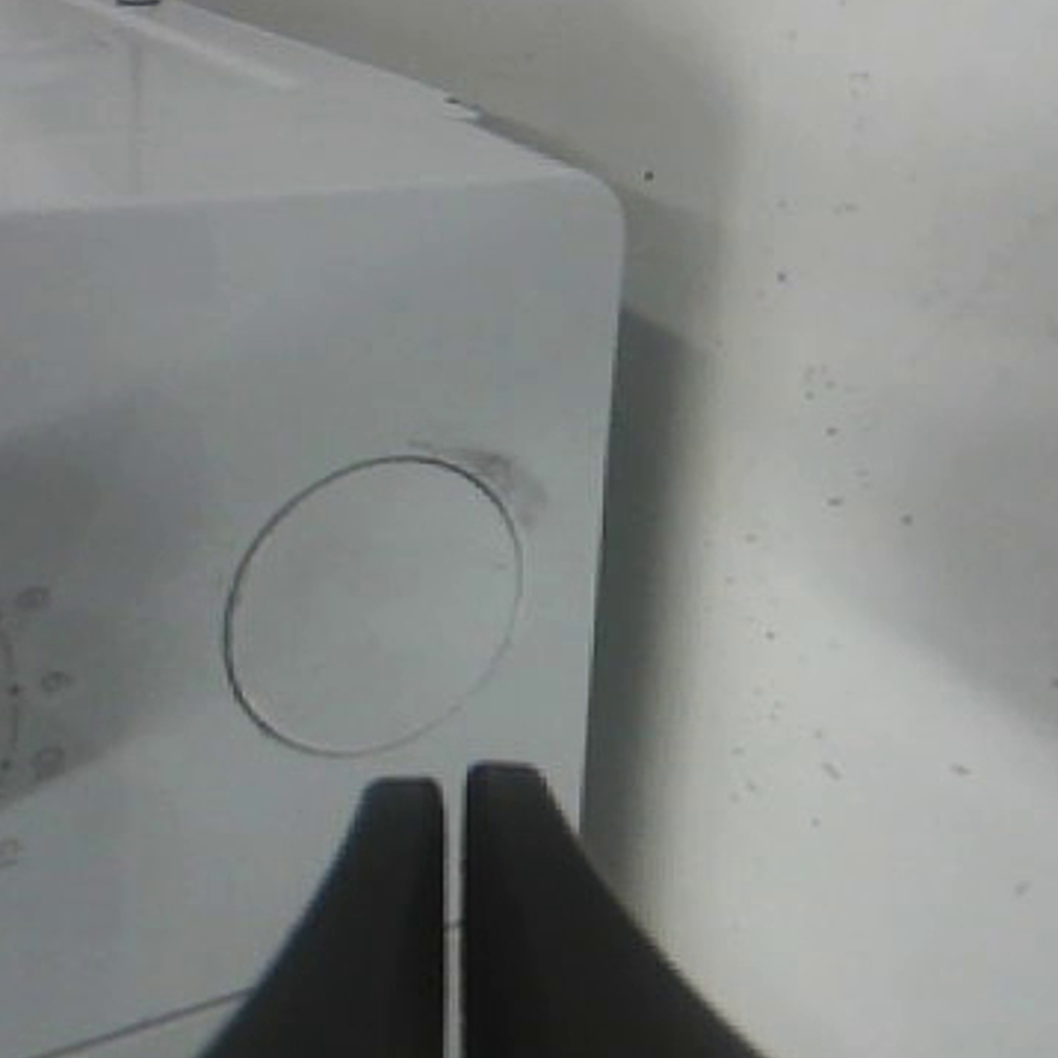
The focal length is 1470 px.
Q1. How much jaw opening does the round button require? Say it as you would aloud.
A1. Three centimetres.

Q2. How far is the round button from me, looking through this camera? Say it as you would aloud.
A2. Sixteen centimetres.

